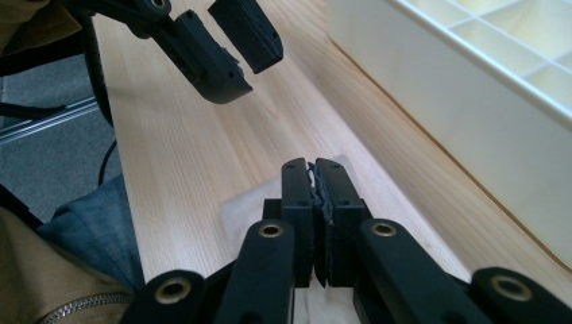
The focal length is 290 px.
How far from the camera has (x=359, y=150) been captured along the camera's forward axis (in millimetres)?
212

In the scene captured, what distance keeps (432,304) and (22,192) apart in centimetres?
133.7

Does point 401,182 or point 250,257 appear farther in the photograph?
point 401,182

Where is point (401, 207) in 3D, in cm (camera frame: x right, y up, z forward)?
(7.4, -2.9, 18.7)

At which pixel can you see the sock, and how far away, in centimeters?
(246, 203), 19.7 centimeters

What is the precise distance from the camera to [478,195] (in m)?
0.187

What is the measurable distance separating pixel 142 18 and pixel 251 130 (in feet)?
0.414

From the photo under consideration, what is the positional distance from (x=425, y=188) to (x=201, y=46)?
0.160 m

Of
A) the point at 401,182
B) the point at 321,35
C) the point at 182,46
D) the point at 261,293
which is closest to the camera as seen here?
the point at 261,293

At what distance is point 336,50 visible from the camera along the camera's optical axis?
0.906ft

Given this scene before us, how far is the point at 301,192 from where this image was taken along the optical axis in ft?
0.241

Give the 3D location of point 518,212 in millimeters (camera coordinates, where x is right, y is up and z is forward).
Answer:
(134, -29, 167)

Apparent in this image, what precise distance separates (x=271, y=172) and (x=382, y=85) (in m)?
0.114

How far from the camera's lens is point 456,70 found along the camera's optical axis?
0.159 meters

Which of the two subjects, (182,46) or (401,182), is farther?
(401,182)

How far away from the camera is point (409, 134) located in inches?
8.54

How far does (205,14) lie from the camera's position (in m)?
0.328

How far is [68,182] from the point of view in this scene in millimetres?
1009
